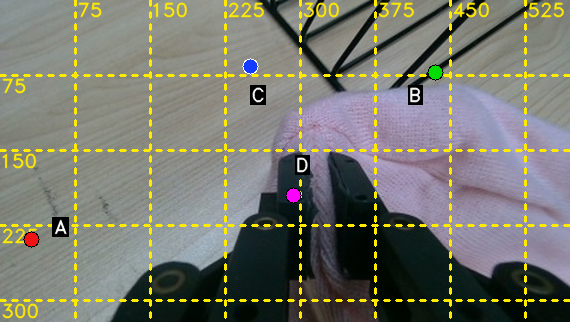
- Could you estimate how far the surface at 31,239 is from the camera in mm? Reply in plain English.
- Depth: 137 millimeters.
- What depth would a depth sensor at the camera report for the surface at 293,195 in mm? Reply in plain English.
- About 81 millimeters from the camera.
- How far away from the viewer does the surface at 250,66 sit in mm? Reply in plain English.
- About 174 millimeters.
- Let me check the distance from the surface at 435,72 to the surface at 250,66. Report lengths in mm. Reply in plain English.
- ~114 millimeters
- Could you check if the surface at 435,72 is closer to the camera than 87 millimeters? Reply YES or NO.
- NO
